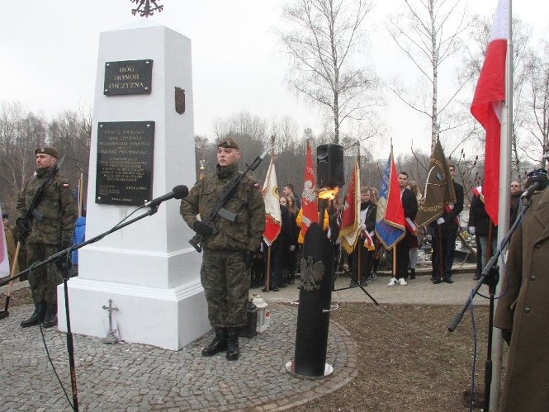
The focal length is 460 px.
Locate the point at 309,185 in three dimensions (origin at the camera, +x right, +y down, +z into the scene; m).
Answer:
(0.53, -0.30, 6.68)

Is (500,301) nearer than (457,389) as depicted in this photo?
Yes

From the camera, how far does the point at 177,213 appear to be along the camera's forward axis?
5.36 metres

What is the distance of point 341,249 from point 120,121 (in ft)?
18.1

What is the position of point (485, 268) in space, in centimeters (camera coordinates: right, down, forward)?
(129, 38, 271)

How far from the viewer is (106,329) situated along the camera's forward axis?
5323 mm

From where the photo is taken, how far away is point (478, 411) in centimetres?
373

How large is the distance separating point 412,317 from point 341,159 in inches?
119

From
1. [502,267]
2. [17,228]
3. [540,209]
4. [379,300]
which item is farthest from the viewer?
[379,300]

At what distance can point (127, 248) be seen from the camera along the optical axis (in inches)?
212

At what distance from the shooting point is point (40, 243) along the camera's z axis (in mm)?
5899

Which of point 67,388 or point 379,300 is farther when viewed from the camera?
point 379,300

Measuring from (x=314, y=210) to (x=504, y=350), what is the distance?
2.91 m

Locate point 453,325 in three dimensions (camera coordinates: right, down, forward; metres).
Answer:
(1.00, 0.67, 2.50)

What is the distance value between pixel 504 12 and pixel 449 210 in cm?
528

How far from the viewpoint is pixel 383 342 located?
540 centimetres

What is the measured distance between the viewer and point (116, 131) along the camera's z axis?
5.38 m

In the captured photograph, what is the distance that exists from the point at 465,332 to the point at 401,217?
2.91 metres

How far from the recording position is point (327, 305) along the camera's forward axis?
4.37 meters

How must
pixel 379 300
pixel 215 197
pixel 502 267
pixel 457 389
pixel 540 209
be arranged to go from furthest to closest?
pixel 379 300, pixel 215 197, pixel 457 389, pixel 502 267, pixel 540 209

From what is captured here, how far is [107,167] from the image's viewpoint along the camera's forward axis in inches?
215

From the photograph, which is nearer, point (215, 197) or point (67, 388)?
point (67, 388)

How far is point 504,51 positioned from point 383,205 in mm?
5105
